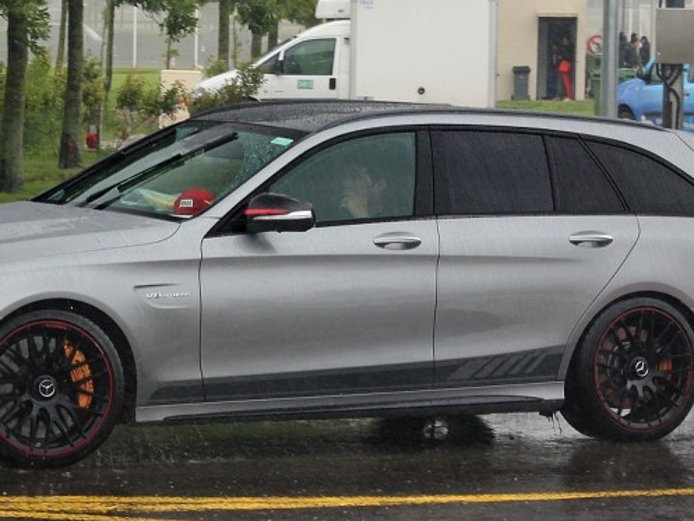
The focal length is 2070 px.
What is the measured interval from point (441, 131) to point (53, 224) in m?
1.96

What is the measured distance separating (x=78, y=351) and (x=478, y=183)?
2.20 m

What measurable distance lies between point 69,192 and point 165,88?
75.3 feet

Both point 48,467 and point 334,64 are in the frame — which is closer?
point 48,467

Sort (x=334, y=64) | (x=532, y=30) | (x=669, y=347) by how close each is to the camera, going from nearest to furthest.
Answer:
(x=669, y=347) → (x=334, y=64) → (x=532, y=30)

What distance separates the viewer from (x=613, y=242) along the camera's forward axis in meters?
10.1

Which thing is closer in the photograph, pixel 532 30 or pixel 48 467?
pixel 48 467

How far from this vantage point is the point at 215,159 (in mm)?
9801

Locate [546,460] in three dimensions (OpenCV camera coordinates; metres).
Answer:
(0.93, 0.93, 9.73)

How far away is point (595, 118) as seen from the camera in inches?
407

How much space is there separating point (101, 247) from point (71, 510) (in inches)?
54.2

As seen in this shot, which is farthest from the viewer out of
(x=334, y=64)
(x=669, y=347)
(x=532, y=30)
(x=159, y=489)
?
(x=532, y=30)

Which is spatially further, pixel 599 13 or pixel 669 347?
pixel 599 13

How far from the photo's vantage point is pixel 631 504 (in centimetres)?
863

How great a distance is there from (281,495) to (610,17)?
68.3 ft

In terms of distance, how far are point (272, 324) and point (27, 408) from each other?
1150 mm

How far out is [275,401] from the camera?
9309 millimetres

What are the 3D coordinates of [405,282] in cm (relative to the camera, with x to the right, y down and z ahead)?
(27, 10, 955)

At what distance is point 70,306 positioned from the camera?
8928mm

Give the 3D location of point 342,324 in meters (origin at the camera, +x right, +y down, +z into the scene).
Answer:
(-0.02, 0.29, 9.39)

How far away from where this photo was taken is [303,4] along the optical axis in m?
42.9

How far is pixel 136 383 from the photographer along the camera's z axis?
9046 mm

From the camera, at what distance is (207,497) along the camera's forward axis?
850 cm
